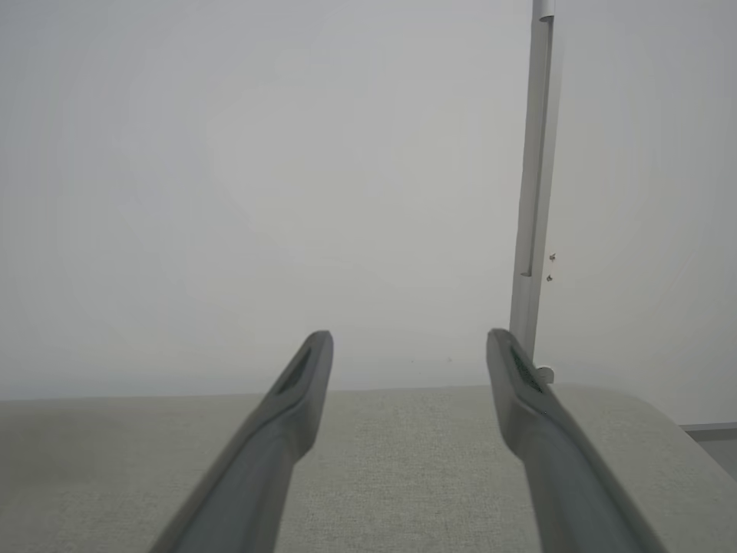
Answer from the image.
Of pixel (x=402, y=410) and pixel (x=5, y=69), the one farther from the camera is pixel (x=5, y=69).
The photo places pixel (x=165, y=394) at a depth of 27 in.
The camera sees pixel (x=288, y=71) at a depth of 21 in.
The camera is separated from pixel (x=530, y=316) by 27 in.
